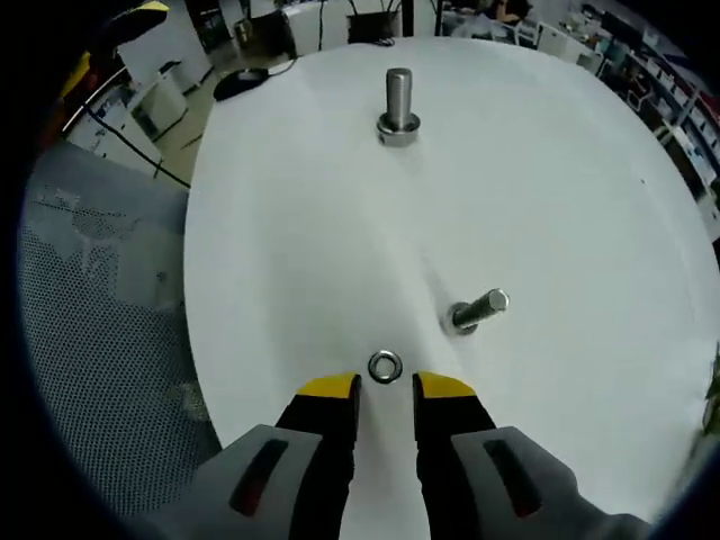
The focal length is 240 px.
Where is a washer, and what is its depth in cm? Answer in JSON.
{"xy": [385, 367], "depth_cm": 12.7}
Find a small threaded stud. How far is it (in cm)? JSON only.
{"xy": [478, 311], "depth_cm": 8.9}
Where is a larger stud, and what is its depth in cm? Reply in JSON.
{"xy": [397, 106], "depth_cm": 15.2}
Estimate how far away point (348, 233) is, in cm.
15.7
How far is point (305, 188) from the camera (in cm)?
17.4
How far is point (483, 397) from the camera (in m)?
0.116
